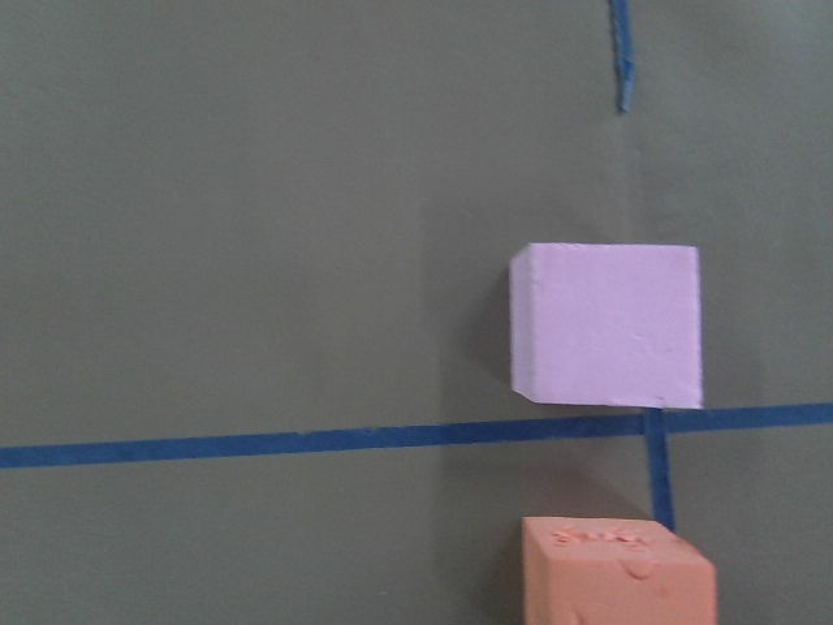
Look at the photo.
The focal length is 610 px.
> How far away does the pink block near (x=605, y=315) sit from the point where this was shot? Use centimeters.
22.7
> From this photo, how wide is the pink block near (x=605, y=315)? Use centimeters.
7.4
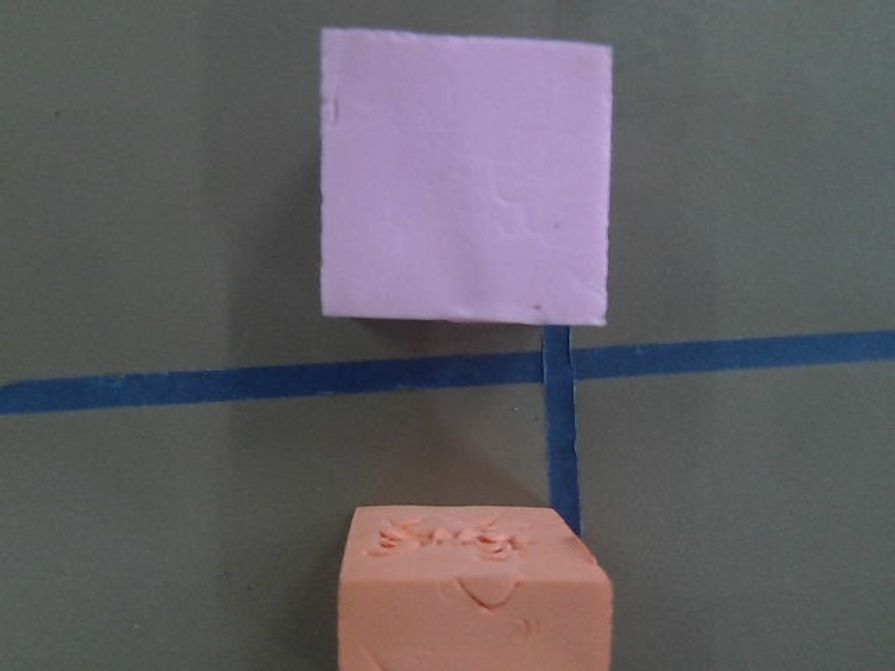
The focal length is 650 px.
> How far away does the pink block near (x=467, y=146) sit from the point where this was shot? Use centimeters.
13.9
